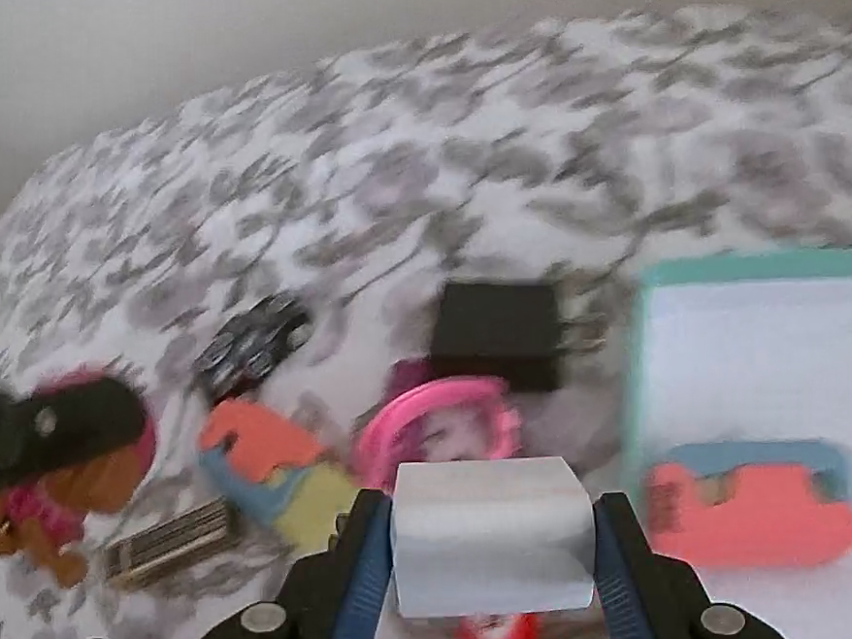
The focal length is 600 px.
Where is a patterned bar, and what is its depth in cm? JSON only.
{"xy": [170, 544], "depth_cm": 23.2}
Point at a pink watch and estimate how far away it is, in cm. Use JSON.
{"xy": [446, 427], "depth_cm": 24.6}
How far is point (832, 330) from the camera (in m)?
0.212
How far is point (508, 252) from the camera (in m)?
0.289
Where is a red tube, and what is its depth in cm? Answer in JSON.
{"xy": [500, 636], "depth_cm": 17.4}
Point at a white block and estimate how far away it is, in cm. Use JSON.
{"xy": [490, 534], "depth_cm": 11.7}
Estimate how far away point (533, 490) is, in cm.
12.2
